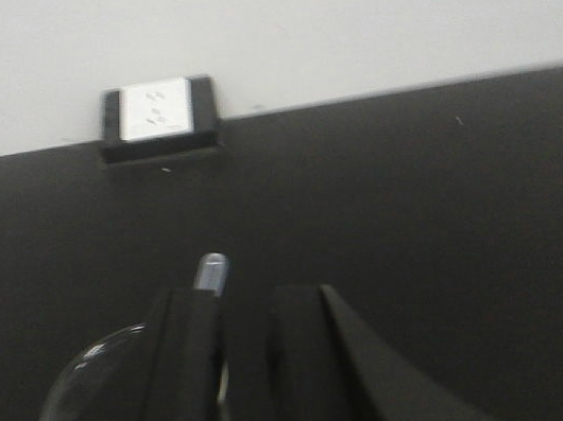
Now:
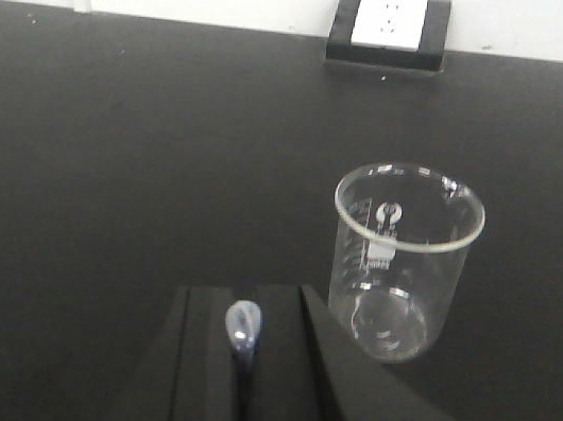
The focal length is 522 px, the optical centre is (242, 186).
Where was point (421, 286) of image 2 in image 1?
out of view
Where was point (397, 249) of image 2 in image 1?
out of view
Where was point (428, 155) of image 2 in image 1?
[222, 247]
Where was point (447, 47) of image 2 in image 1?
[222, 116]
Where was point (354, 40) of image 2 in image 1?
[127, 139]
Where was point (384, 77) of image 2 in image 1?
[167, 169]
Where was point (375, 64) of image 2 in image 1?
[156, 156]
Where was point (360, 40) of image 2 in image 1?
[133, 137]
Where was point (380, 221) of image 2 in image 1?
hidden
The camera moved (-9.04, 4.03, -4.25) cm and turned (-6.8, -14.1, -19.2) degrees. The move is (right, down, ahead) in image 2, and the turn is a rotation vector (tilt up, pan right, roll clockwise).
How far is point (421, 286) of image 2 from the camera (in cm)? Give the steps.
Same point in image 1: out of view, so can't triangulate
Estimated depth ~ 26.2 cm
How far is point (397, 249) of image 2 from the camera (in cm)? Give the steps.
Same point in image 1: out of view, so can't triangulate
Estimated depth ~ 24.6 cm
